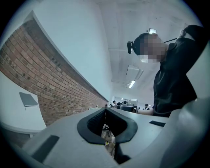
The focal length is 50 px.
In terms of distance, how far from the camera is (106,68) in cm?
216.4

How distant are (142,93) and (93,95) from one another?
4.684 meters

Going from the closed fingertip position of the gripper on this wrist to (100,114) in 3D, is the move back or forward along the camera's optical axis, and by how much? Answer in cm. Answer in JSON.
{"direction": "back", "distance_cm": 2.2}

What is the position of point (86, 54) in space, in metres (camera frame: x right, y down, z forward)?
(-0.391, -0.599, 0.909)

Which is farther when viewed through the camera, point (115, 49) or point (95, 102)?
point (95, 102)

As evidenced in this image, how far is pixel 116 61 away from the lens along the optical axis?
2.397 metres

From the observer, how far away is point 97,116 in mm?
78

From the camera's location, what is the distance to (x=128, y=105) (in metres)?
0.270

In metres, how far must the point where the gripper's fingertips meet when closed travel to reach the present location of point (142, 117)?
0.074

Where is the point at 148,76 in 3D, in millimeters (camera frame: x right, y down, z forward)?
(2734, -428, 2494)

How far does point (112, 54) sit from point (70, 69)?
1974 millimetres

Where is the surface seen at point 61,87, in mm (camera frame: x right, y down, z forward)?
(-762, 82, 705)

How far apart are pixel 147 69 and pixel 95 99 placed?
3.073 m

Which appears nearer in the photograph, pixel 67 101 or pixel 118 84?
pixel 67 101

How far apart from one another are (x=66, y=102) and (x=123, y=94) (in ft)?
15.348

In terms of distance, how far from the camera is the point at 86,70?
104.3cm

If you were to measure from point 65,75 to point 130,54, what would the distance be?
2.347 metres

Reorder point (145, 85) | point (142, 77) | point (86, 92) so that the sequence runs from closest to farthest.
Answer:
point (86, 92) < point (142, 77) < point (145, 85)

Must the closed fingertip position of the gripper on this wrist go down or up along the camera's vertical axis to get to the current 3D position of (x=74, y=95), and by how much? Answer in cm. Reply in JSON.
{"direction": "down", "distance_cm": 22.4}

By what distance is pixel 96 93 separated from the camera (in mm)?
2058

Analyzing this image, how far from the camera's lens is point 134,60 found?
6.550 feet

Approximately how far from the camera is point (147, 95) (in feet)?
12.586

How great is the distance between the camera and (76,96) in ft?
3.559

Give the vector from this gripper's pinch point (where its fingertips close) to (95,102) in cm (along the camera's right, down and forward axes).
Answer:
(-42.8, 83.8, 209.5)

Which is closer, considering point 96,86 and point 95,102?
point 96,86

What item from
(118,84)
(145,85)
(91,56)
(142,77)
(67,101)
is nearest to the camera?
(67,101)

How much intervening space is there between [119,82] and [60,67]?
12.011ft
